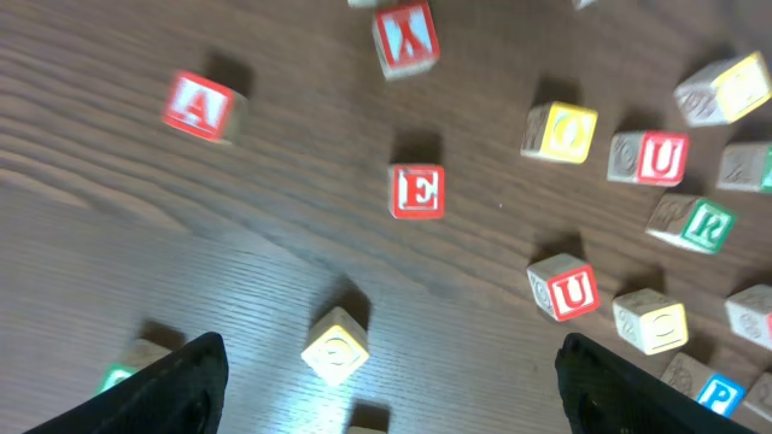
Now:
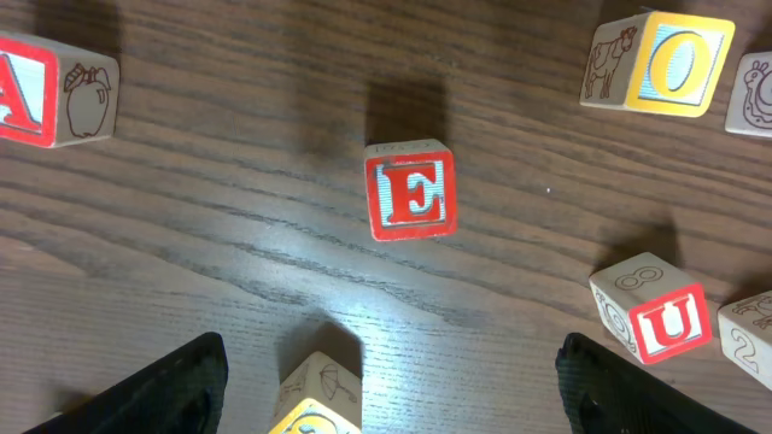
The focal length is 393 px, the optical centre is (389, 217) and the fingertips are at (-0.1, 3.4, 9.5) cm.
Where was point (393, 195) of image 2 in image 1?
[408, 189]
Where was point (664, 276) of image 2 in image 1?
[571, 263]
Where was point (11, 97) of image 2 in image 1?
[202, 112]
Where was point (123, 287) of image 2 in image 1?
[213, 245]
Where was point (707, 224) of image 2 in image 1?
[601, 238]
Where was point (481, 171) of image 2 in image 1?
[460, 189]
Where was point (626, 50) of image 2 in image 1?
[542, 122]
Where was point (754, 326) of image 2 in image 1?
[632, 307]
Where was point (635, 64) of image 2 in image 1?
[545, 129]
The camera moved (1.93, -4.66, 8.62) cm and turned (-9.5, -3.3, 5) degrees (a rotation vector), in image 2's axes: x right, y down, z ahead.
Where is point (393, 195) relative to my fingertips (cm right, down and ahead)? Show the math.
Same point in image 1: (408, 189)
Lens distortion: small
Corrected for the turn = (408, 189) rotated by (9.5, 3.3, -5) degrees = (426, 119)
Disparity in y = 119 - 195 = -76 px
Pixels from centre = 119 - 217 = -98 px
Depth = (focal length × move down - pixels from centre × move ahead) / disparity = (393 × (-4.66) - (-98) × 8.62) / (-76) = (-1831.38 - (-844.76)) / (-76) = -986.62 / (-76) = 13.0 cm
Right of the camera = (x - centre x) × depth / focal length = (393 - 389) × 13.0 / 393 = 0.1 cm
Down from the camera = (y - centre y) × depth / focal length = (195 - 217) × 13.0 / 393 = -0.7 cm
From the fingertips = (right, down, depth) - fingertips = (0.1, -0.7, 13.0) - (-0.1, 3.4, 9.5) = (0.2, -4.1, 3.5) cm
Would closing now pinch that exact spot? no
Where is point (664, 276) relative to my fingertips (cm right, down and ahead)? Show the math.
Same point in image 1: (571, 263)
Lens distortion: small
Corrected for the turn = (571, 263) rotated by (9.5, 3.3, -5) degrees = (599, 181)
Disparity in y = 181 - 276 = -95 px
Pixels from centre = 181 - 217 = -36 px
Depth = (focal length × move down - pixels from centre × move ahead) / disparity = (393 × (-4.66) - (-36) × 8.62) / (-95) = (-1831.38 - (-310.32)) / (-95) = -1521.06 / (-95) = 16.0 cm
Right of the camera = (x - centre x) × depth / focal length = (664 - 389) × 16.0 / 393 = 11.2 cm
Down from the camera = (y - centre y) × depth / focal length = (276 - 217) × 16.0 / 393 = 2.4 cm
From the fingertips = (right, down, depth) - fingertips = (11.2, 2.4, 16.0) - (-0.1, 3.4, 9.5) = (11.3, -1.0, 6.5) cm
Would closing now pinch that exact spot? no
